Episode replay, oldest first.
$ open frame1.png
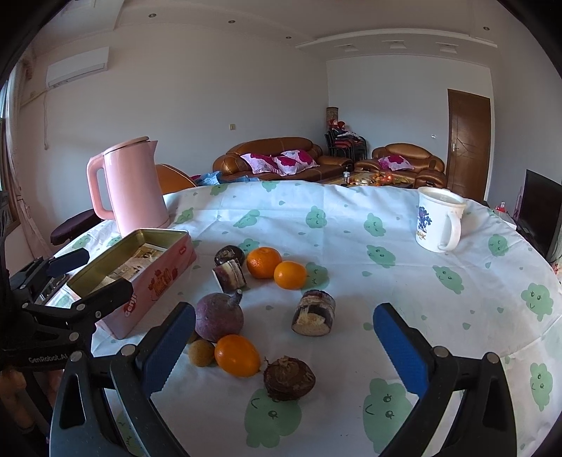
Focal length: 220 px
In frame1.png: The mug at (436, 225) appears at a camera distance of 11.5 inches.
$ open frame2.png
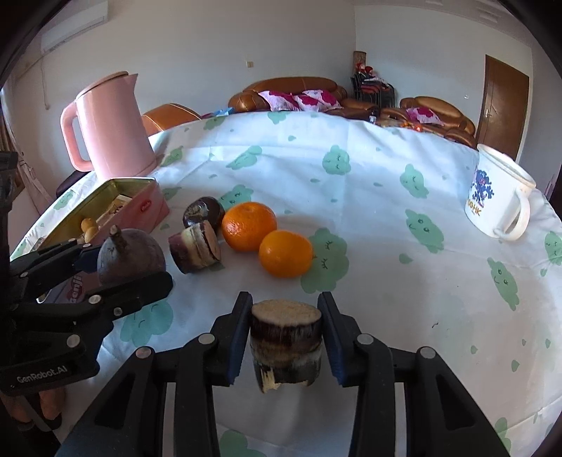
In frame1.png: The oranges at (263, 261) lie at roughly 10.8 inches from the camera.
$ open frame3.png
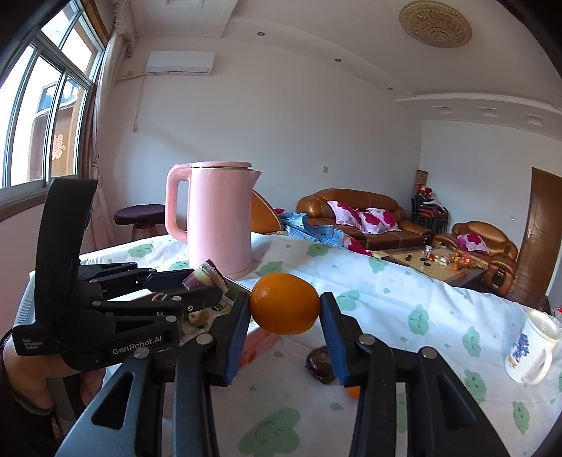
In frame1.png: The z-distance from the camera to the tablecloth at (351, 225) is 16.5 inches.
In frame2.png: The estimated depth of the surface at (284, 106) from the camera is 80.0 inches.
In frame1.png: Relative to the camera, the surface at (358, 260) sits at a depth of 12.1 inches.
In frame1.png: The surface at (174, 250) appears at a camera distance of 11.4 inches.
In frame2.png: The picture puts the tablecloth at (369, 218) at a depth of 8.3 inches.
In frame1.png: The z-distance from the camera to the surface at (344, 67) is 131.9 inches.
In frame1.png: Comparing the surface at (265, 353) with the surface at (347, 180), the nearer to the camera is the surface at (265, 353).
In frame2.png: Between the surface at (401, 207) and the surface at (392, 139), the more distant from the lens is the surface at (392, 139).
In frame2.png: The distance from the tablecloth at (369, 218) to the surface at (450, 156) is 8.5 inches.
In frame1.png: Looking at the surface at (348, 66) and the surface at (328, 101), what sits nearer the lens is the surface at (348, 66).
